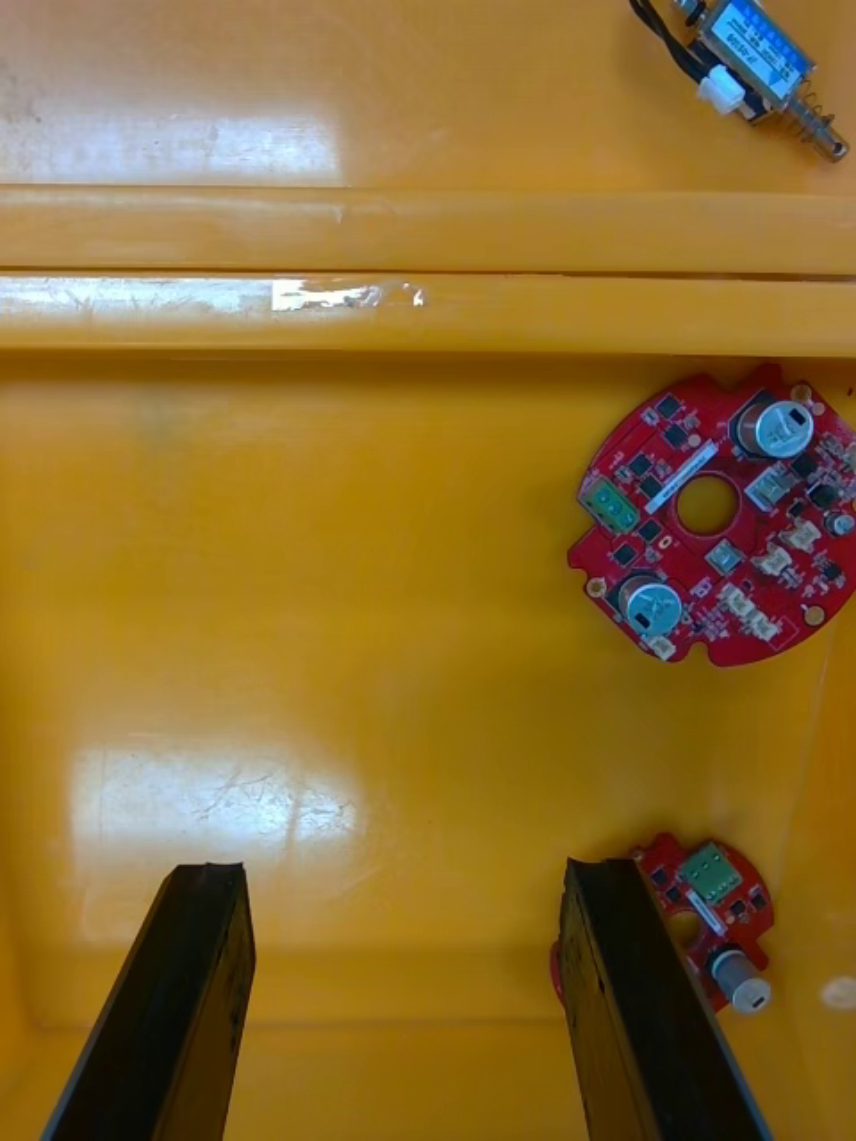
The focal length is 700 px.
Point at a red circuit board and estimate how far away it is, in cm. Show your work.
Position in the image: (789, 573)
Opposite edges: (711, 378), (711, 660)
Apparent size = 660 - 378 = 282 px
True size ≈ 8.8 cm
Depth = focal length * true size / apparent size = 700 * 8.8 / 282 = 21.8 cm
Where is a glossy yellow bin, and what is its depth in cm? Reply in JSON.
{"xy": [302, 405], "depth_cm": 21.3}
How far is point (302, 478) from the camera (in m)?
0.219
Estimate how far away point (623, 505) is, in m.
0.217
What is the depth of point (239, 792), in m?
0.254
